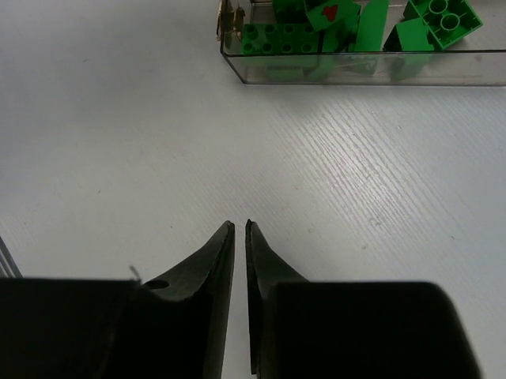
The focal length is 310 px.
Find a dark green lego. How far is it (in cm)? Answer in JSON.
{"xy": [451, 19], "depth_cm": 23.5}
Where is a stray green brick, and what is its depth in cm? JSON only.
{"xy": [324, 13], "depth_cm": 23.0}
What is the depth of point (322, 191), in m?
0.272
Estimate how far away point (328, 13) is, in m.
0.230
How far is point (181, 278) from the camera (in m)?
0.081
